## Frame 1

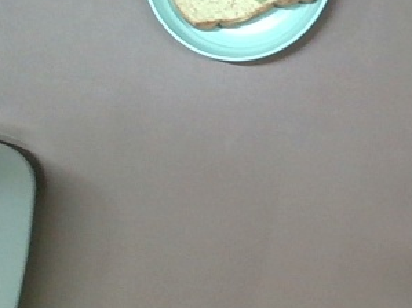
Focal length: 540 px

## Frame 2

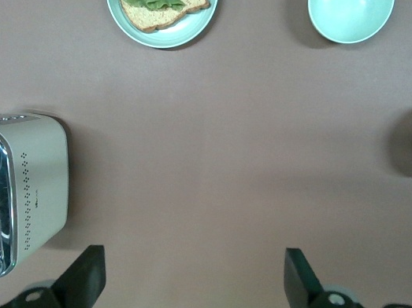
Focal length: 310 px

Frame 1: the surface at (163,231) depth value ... 61.3 centimetres.
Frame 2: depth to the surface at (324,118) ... 56.7 centimetres.
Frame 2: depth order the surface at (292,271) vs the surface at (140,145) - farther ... The surface at (140,145).
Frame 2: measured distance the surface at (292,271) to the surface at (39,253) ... 70.1 centimetres.
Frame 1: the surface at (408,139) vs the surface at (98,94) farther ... The surface at (98,94).
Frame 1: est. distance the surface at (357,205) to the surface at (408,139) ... 8.8 centimetres.
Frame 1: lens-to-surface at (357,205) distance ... 54.9 centimetres.
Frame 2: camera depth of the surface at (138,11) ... 53.4 centimetres.
